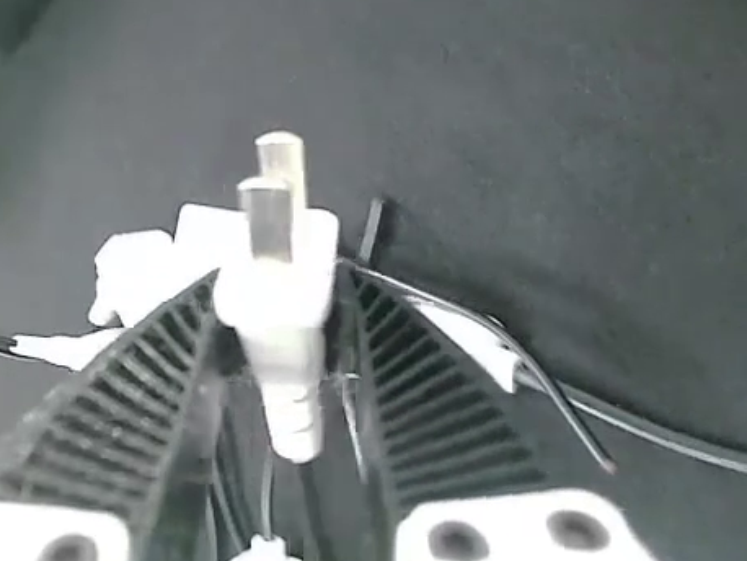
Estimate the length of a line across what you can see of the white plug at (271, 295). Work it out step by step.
Real size ≈ 1.8 cm
Opposite edges: (214, 291), (331, 300)
Size in the image = √((331 - 214)² + (300 - 291)²) = 117 px
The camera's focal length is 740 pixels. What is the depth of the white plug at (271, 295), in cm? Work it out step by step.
Depth = focal length × real size / size in the image = 740 × 1.8 / 117 = 11.4 cm
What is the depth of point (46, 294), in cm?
42.4
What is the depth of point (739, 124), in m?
0.19
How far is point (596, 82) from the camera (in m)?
0.22
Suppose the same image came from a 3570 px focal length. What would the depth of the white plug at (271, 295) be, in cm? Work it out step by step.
Depth = focal length × real size / size in the image = 3570 × 1.8 / 117 = 54.9 cm
